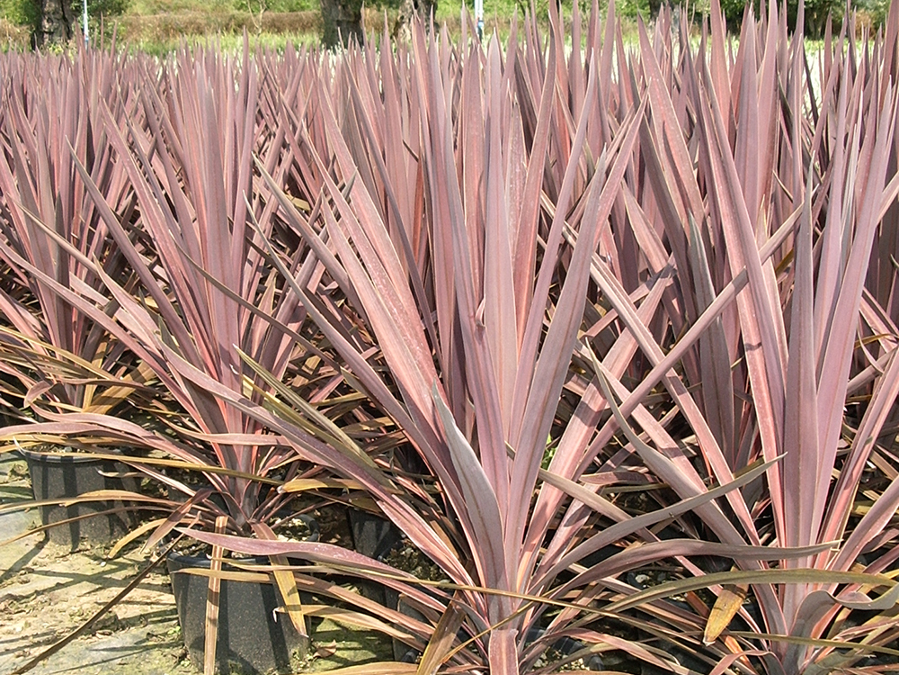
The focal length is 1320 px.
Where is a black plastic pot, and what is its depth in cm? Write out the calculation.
Pixel: (75, 485)
Edge pixels: (21, 451), (129, 530)
Span in pixels = sqrt((129 - 21)^2 + (530 - 451)^2) = 134 px
True span ≈ 23.0 cm
Distance from the camera = focal length * true span / span in pixels = 1320 * 23.0 / 134 = 226.6 cm
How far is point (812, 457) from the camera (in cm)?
149.4
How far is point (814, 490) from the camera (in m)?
1.512
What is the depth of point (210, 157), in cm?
189.9
